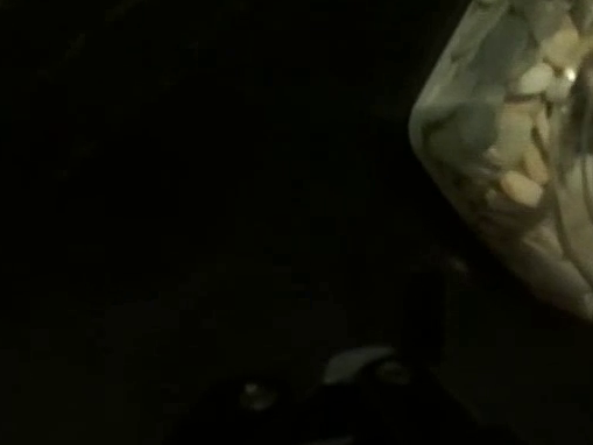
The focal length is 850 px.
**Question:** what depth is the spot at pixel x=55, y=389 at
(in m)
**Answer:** 0.174

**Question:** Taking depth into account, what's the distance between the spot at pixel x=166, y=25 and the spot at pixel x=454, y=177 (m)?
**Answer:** 0.080

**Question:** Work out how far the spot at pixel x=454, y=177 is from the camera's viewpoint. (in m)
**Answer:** 0.213

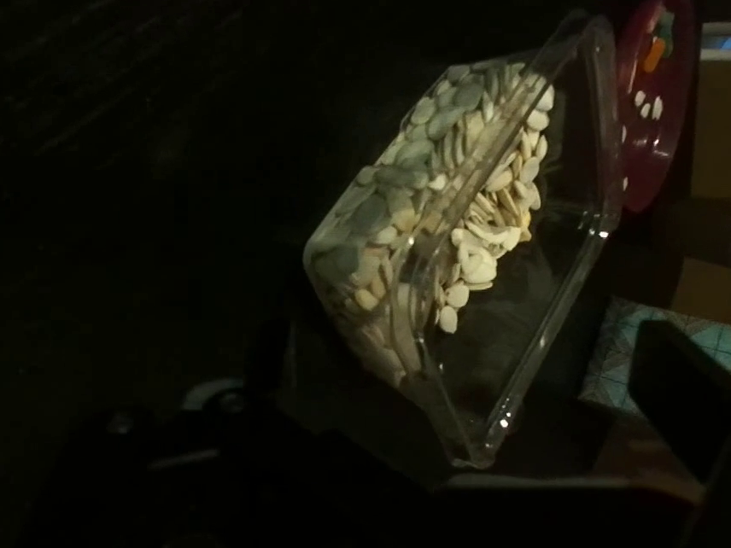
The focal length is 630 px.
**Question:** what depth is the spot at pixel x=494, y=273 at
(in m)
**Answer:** 0.332

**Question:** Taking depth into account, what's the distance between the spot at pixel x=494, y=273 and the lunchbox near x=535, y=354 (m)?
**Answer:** 0.047

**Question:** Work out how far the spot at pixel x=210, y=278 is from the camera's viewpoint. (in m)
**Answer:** 0.226

